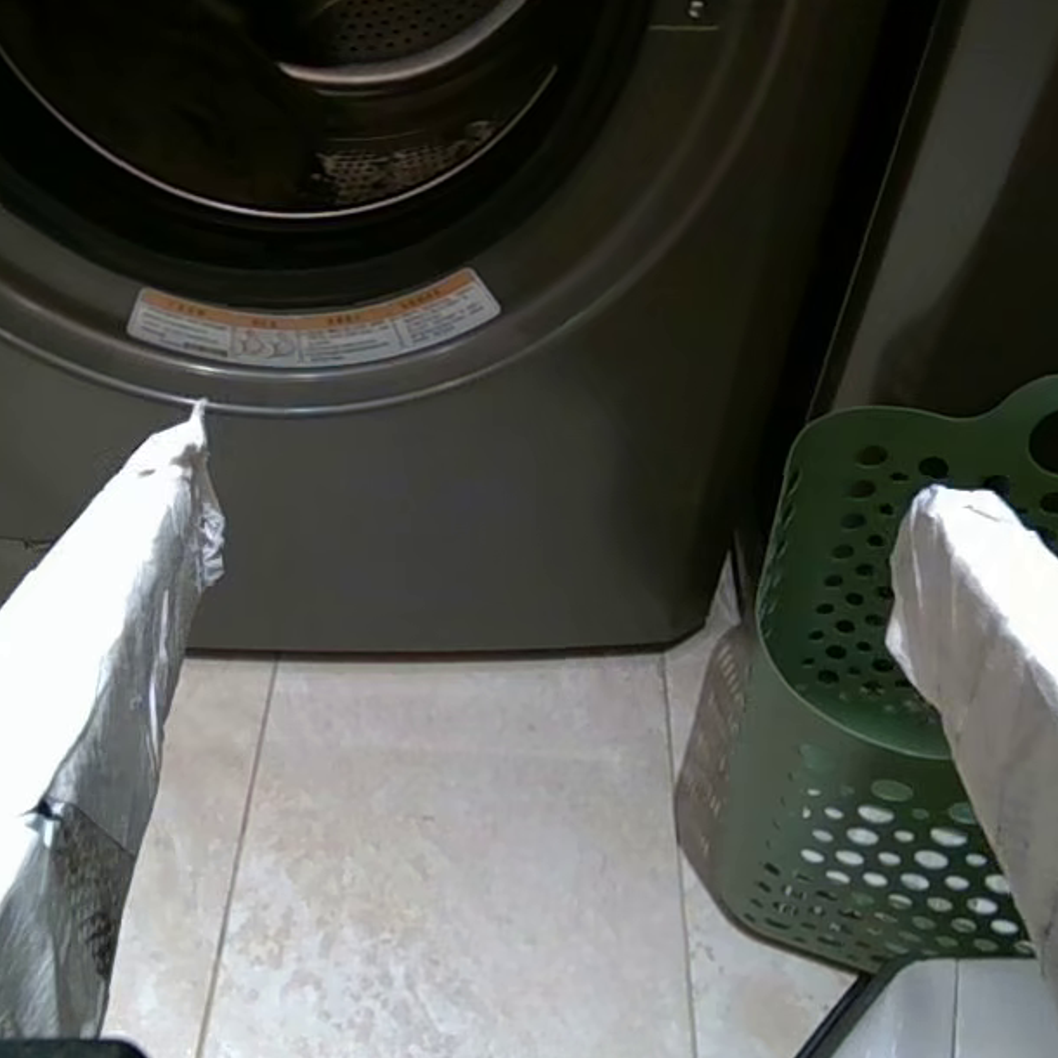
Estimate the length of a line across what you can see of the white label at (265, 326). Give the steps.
Physical size: about 24.3 cm
Edges: (133, 335), (498, 311)
Size in the image = sqrt((498 - 133)^2 + (335 - 311)^2) = 366 px
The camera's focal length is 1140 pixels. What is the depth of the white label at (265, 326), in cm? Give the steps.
Distance from the camera = focal length * physical size / size in the image = 1140 * 24.3 / 366 = 75.7 cm
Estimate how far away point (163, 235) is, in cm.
74.7
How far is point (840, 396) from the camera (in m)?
0.78
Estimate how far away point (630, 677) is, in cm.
98.6
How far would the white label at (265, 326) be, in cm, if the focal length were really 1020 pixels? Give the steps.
Distance from the camera = focal length * physical size / size in the image = 1020 * 24.3 / 366 = 67.7 cm
